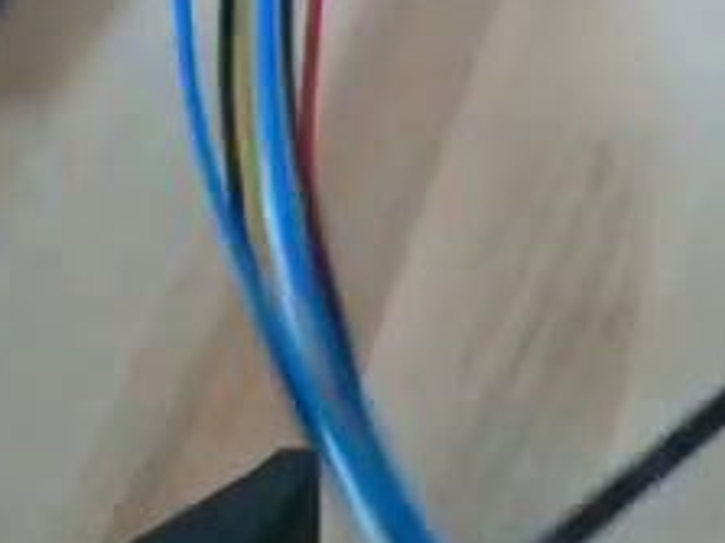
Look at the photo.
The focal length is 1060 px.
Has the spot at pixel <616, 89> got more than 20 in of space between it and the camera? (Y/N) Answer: N.
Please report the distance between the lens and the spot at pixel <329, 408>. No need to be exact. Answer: 7 in.
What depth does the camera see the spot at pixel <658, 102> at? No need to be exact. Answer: 9 in.
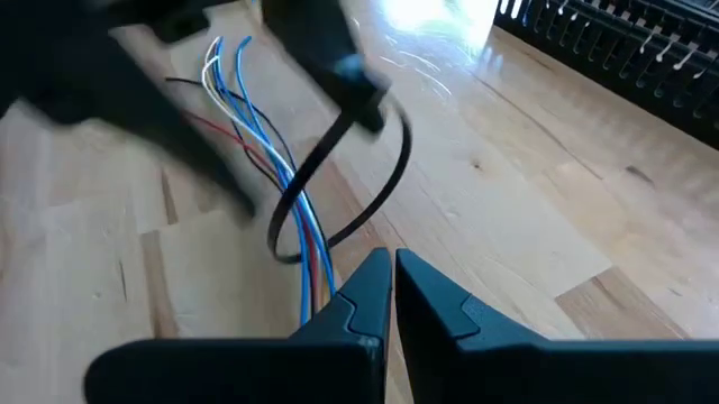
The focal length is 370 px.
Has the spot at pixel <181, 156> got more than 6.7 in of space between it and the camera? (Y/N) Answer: N.
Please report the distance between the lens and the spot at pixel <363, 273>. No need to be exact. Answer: 3 in.
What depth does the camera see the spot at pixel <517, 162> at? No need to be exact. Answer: 9 in.
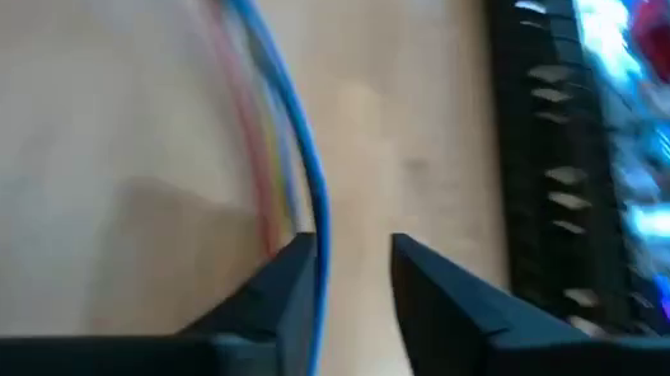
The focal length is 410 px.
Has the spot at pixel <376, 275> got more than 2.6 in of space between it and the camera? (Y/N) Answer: Y.
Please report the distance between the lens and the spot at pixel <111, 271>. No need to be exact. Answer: 4 in.
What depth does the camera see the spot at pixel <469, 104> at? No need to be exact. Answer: 9 in.
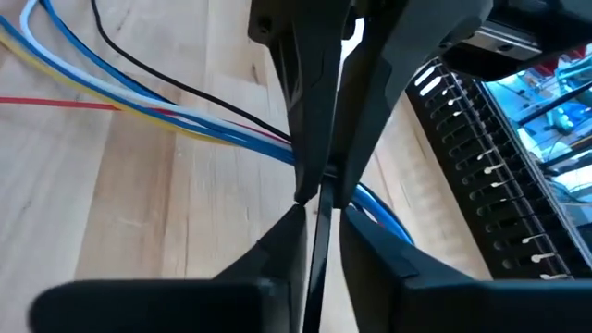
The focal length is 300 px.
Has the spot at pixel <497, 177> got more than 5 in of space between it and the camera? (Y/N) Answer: Y.
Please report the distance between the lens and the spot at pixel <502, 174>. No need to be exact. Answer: 9 in.
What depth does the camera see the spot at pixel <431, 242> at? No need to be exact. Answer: 9 in.
